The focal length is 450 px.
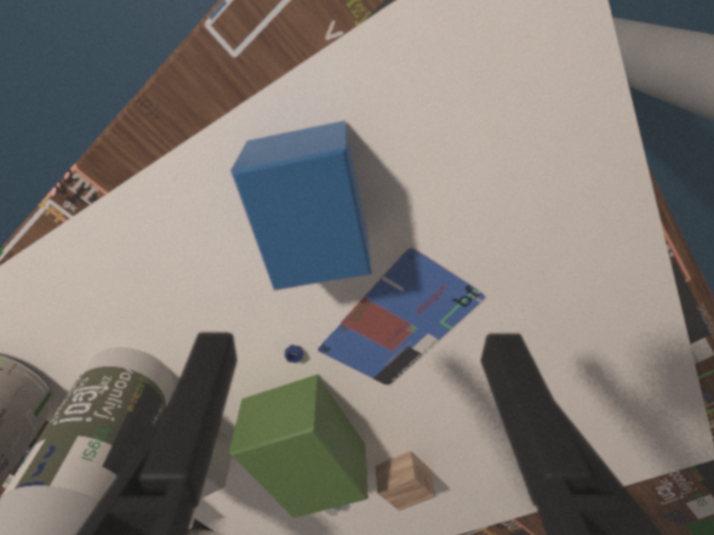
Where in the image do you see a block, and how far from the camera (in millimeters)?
(304, 205), 170 millimeters

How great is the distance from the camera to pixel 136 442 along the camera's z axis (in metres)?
0.225

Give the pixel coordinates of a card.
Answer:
[401, 318]

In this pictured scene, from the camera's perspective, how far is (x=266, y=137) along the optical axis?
0.189m

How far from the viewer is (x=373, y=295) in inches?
9.45

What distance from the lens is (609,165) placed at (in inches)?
8.05

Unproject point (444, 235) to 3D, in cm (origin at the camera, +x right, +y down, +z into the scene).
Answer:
(4.3, -1.6, 22.2)

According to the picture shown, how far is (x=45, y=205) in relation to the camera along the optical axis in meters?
0.208

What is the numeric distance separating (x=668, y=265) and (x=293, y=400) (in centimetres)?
21.5

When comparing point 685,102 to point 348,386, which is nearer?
point 348,386

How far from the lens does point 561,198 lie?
8.38 inches

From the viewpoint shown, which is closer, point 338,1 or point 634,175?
point 338,1

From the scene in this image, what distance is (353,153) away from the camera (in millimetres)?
197

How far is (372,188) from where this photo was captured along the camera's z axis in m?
0.207

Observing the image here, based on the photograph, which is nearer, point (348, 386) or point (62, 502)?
point (62, 502)

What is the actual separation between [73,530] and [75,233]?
13.0 cm

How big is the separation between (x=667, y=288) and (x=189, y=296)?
25.6cm

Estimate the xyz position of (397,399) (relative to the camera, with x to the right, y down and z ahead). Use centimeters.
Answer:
(2.5, 8.4, 28.8)

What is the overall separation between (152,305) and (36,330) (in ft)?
0.232

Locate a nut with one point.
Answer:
(292,357)

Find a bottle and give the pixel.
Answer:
[78, 454]
